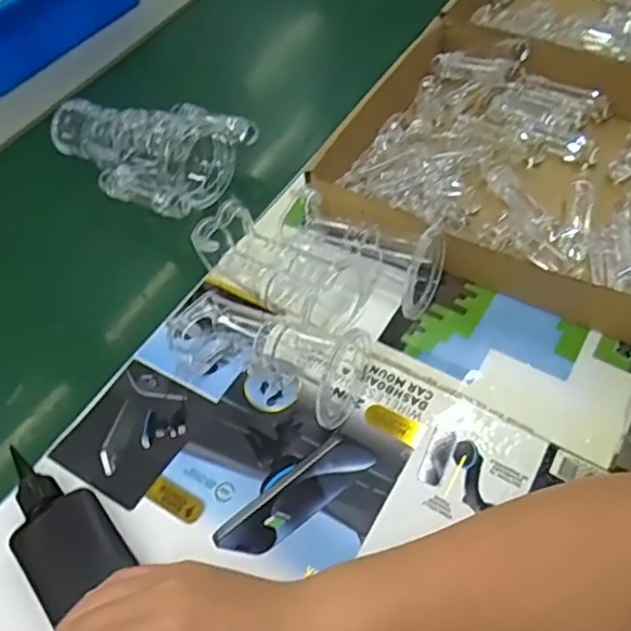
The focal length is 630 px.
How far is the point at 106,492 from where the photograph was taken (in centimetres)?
42.0

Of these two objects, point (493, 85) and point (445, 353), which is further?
point (493, 85)

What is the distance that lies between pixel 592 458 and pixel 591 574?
108mm

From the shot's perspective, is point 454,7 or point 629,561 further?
point 454,7

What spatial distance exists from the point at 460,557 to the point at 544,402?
0.499 feet

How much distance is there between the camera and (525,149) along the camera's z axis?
1.904 feet

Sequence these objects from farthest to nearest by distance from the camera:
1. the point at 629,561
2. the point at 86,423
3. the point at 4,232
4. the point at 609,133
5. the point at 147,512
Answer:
1. the point at 4,232
2. the point at 609,133
3. the point at 86,423
4. the point at 147,512
5. the point at 629,561

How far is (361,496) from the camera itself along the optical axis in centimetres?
41.4

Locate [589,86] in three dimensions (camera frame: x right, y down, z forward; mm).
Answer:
(270, -226, 623)

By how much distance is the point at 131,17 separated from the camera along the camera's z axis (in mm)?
834

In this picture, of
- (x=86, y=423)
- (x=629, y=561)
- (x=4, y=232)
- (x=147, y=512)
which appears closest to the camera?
(x=629, y=561)

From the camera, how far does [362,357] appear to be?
18.73 inches

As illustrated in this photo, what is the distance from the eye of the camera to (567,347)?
1.539ft

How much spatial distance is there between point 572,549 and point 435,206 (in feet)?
0.936

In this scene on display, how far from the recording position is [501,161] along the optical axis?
57.9 cm

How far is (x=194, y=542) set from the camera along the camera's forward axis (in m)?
0.399

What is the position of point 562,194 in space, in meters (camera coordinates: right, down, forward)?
(0.218, -0.107, 0.559)

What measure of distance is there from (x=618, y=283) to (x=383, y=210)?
0.185m

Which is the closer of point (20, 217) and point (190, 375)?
point (190, 375)

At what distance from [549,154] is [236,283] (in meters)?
0.321

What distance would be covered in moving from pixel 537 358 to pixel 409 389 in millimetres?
98

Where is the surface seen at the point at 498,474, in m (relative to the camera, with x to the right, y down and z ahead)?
(0.121, 0.106, 0.419)

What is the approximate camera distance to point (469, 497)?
410 millimetres
